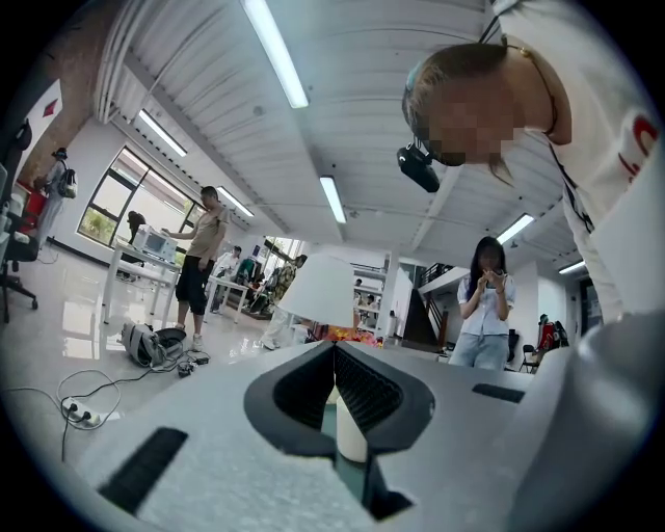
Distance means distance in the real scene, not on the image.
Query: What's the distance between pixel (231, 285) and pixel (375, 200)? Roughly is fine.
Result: Approx. 3.2 meters.
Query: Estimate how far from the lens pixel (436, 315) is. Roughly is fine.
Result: Approx. 5.5 meters.
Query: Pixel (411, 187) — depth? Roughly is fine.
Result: Approx. 2.2 meters.
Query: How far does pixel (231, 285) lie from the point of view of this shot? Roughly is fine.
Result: Approx. 2.7 meters.
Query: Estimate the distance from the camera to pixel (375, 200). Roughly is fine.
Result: Approx. 2.8 meters.
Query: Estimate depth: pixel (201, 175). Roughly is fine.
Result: Approx. 2.9 meters.
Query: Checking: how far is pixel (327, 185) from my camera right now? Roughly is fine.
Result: Approx. 2.2 meters.
